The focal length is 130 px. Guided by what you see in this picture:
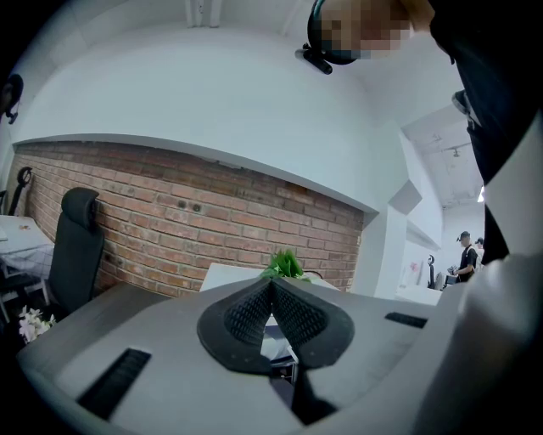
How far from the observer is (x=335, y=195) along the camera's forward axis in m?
0.639

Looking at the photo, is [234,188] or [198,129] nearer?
[198,129]

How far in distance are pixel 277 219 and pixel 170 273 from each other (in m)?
0.555

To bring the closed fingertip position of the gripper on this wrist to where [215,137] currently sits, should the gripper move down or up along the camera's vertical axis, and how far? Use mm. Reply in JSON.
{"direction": "up", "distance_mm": 352}

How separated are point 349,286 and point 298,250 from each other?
0.554 meters

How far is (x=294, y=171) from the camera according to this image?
51.2 cm

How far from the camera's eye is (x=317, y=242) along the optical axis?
68.9 centimetres

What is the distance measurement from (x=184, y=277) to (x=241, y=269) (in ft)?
0.947

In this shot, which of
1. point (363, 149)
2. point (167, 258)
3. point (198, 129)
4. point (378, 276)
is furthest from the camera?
point (363, 149)

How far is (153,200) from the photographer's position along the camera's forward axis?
0.447 metres

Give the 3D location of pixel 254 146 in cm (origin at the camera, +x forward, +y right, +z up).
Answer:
(46.3, -6.5, 27.2)

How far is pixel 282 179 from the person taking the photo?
2.091 feet

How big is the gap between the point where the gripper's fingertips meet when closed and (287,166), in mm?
473

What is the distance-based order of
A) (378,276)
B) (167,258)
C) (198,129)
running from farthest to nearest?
(378,276) → (167,258) → (198,129)

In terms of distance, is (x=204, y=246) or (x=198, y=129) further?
(x=204, y=246)

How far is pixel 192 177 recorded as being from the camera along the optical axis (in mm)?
505

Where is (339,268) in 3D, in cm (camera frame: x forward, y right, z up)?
(73.9, 44.2, -33.8)

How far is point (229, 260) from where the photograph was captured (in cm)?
54.1

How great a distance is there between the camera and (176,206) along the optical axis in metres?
0.481

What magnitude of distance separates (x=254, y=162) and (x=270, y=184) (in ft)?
0.533

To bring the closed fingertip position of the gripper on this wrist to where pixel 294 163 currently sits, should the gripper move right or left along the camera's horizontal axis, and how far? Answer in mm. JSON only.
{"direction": "right", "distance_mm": 91}

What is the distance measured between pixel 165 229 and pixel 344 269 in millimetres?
1044

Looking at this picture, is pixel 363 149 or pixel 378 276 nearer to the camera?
pixel 378 276

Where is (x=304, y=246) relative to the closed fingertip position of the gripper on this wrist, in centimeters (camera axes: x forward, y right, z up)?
(55.0, 16.6, -11.1)

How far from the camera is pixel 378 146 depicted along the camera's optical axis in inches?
28.92

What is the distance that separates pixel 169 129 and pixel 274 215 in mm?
588

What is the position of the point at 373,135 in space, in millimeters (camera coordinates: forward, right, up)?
(762, 820, 647)
